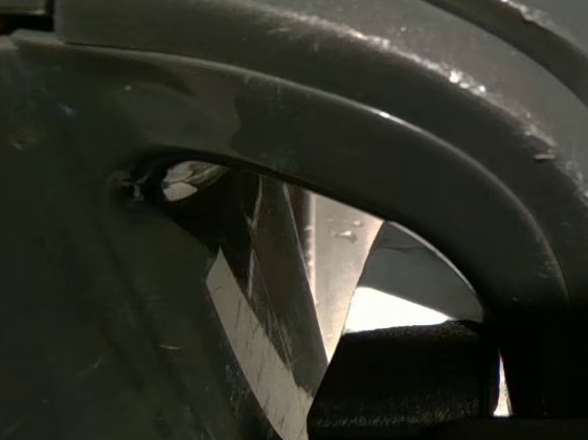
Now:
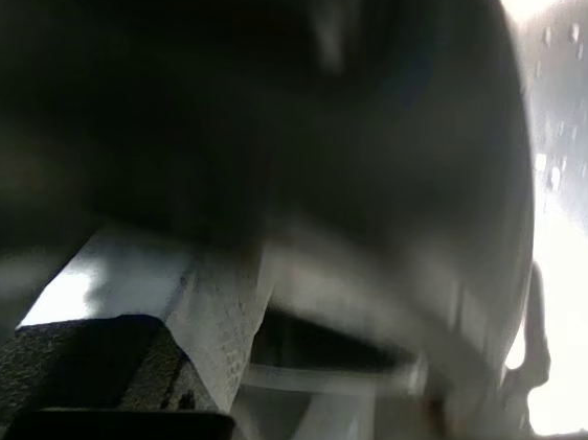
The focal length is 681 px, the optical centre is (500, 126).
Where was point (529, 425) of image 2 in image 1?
out of view
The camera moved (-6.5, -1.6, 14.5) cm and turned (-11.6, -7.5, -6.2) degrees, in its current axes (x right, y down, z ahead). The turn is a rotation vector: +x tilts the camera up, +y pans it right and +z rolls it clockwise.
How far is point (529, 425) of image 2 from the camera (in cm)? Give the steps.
In image 1: out of view, so can't triangulate
Estimated depth ≈ 43.5 cm
